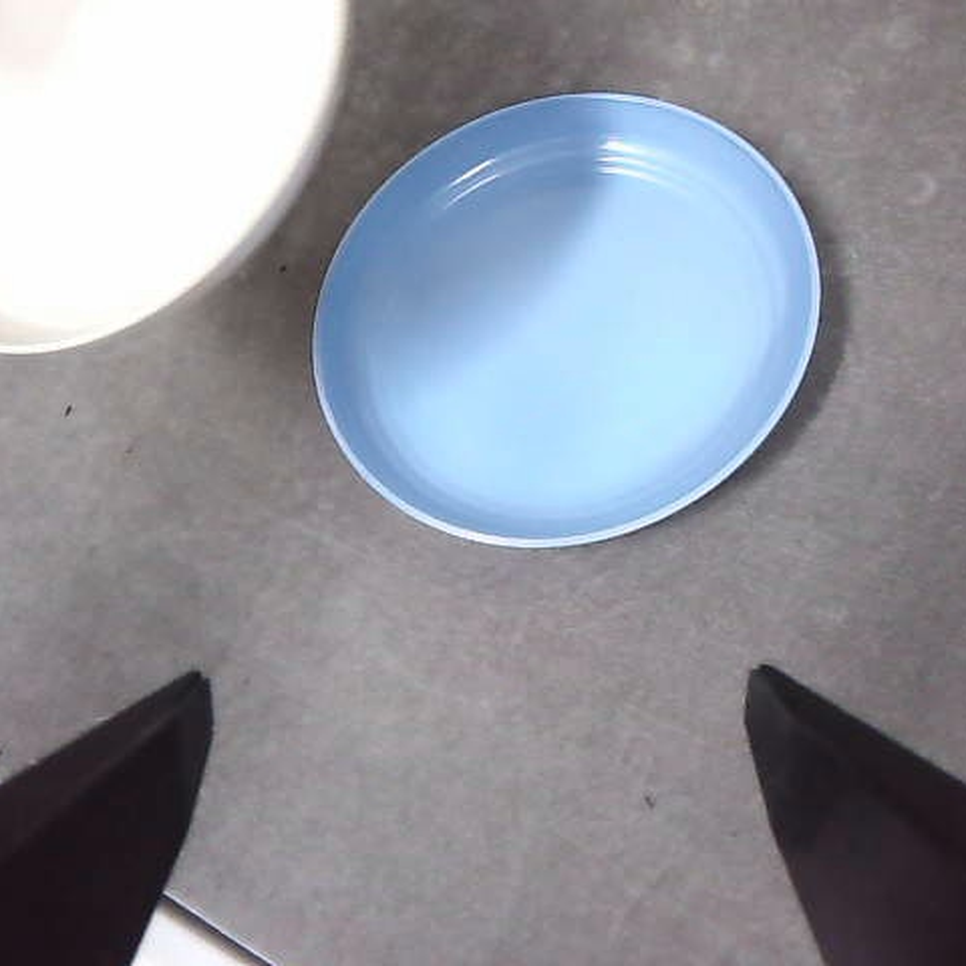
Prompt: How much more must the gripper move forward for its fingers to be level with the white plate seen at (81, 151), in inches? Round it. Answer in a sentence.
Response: In the pointing direction, the distance still to close between the jaws and the white plate seen at (81, 151) is 11 inches.

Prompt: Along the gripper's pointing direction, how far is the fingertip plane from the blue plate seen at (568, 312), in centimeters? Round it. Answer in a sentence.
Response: In the gripper's forward direction, the gap from the tips to the blue plate seen at (568, 312) measures 27 centimeters.

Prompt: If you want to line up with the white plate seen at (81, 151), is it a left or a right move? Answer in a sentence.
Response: The white plate seen at (81, 151) lies to the gripper's left.

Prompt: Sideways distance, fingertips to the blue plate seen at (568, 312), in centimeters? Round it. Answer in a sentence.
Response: Compared with the fingertips, the blue plate seen at (568, 312) sits off to the side by 4 centimeters right.

